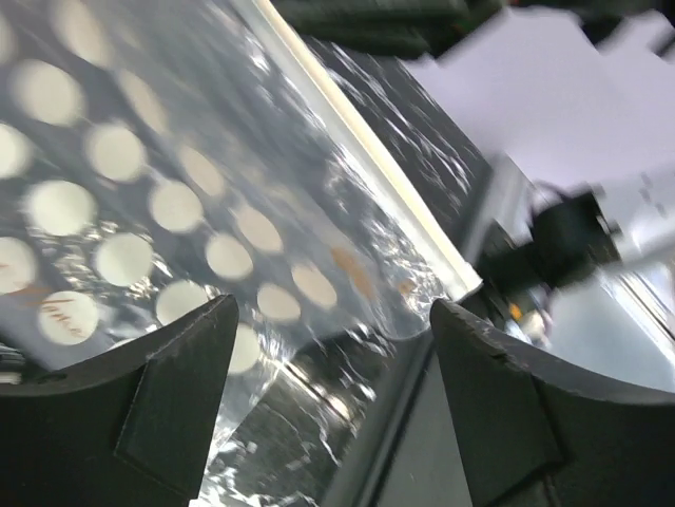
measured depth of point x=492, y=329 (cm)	10.9
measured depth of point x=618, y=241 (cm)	38.0
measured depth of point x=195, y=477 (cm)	11.2
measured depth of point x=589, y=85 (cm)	61.7
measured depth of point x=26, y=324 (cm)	22.4
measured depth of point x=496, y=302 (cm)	48.0
